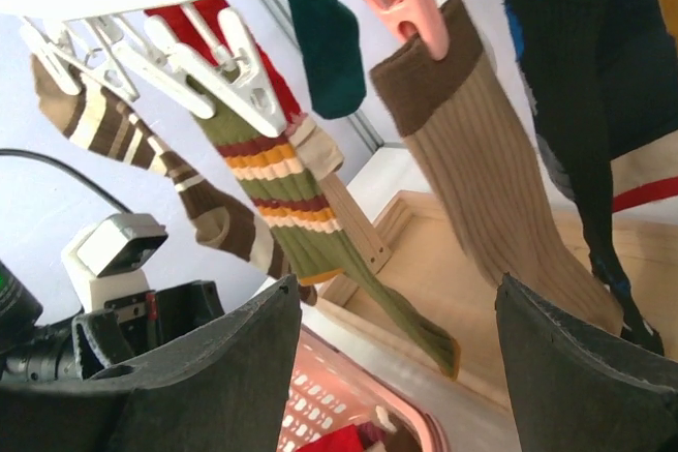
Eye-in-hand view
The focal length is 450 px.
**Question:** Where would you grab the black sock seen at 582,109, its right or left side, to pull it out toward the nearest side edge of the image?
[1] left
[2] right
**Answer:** 2

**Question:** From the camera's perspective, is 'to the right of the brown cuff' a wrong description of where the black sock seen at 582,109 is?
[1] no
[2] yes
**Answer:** 1

